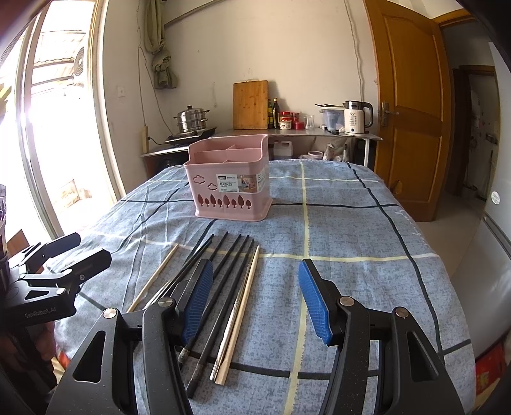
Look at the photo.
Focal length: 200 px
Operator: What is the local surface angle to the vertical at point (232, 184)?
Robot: about 2 degrees
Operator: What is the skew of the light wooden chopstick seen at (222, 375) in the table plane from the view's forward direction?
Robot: about 14 degrees
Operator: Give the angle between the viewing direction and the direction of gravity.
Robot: about 61 degrees
